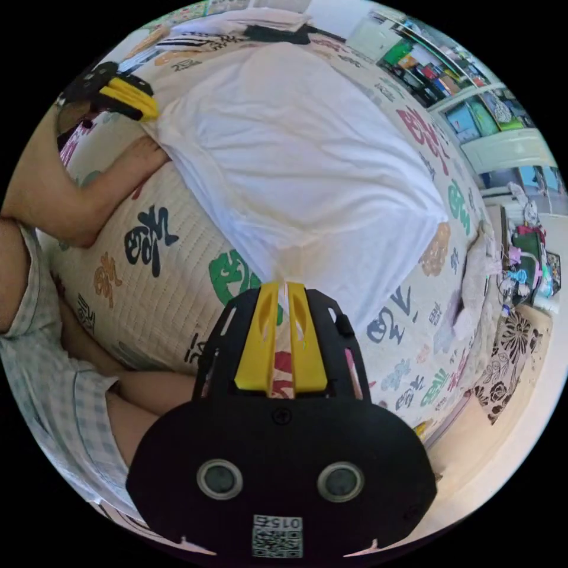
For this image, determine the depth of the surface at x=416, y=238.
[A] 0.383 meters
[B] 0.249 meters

B

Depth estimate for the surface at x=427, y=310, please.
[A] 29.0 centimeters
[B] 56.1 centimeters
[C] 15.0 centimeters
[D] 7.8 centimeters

A

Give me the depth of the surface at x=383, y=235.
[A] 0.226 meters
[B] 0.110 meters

A

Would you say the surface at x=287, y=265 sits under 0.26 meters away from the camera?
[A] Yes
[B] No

A

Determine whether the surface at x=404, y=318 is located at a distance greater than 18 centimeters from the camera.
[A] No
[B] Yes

B

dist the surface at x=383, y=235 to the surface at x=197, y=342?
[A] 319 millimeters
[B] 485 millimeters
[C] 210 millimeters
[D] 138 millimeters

A

